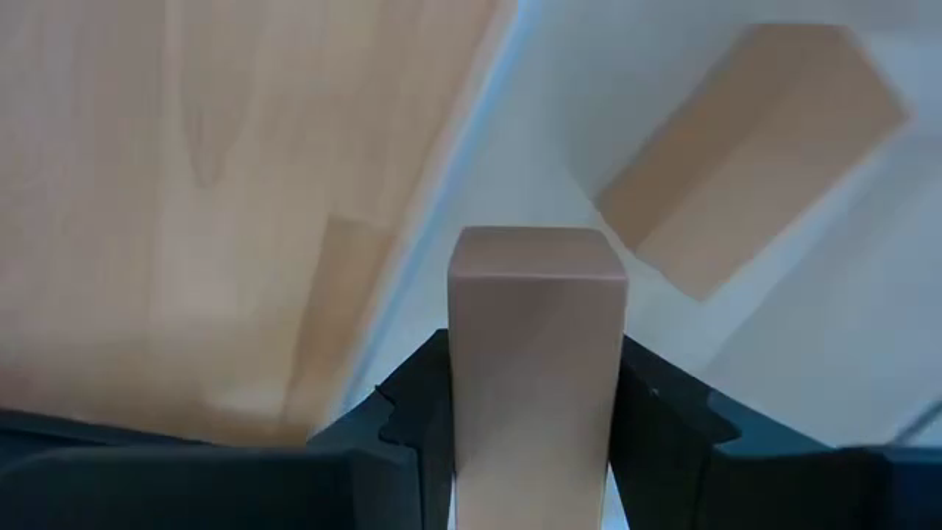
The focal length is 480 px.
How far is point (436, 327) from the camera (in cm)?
17.8
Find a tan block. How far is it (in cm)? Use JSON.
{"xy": [537, 281], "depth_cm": 7.6}
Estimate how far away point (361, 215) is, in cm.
15.1
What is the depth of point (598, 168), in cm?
14.9
